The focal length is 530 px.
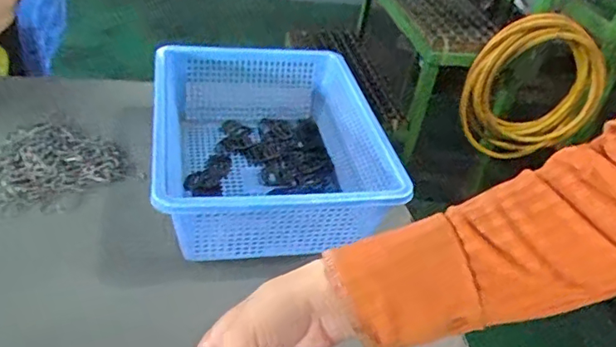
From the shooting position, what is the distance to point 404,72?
95.29 inches

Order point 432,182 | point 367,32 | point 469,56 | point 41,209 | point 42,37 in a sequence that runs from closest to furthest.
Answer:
point 41,209, point 42,37, point 469,56, point 432,182, point 367,32

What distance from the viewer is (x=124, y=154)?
0.637 meters

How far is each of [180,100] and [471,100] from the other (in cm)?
95.5

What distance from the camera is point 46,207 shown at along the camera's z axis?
0.556 metres

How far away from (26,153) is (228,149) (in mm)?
233

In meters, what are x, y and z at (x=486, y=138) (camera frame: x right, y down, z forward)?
(0.531, -0.105, 1.578)

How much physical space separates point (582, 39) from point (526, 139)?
307 mm

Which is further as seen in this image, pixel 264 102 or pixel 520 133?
pixel 520 133

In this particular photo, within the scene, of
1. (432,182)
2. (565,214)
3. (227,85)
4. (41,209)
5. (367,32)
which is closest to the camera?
(565,214)

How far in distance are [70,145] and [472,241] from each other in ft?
1.650

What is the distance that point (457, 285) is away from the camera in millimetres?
317

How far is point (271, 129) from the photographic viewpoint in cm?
72.7

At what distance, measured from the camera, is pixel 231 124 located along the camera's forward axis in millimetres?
721

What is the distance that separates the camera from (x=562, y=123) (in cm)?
151.6

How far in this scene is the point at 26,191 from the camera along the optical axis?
563 millimetres

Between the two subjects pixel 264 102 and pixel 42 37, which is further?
pixel 42 37

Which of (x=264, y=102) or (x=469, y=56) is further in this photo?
(x=469, y=56)

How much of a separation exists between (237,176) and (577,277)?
416 millimetres

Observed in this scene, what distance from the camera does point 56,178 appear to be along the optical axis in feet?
1.904

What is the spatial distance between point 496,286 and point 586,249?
55mm

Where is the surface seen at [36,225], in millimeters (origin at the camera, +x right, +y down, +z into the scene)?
(-281, 54, 548)

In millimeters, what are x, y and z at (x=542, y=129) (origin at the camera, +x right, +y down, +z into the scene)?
(679, -126, 1531)
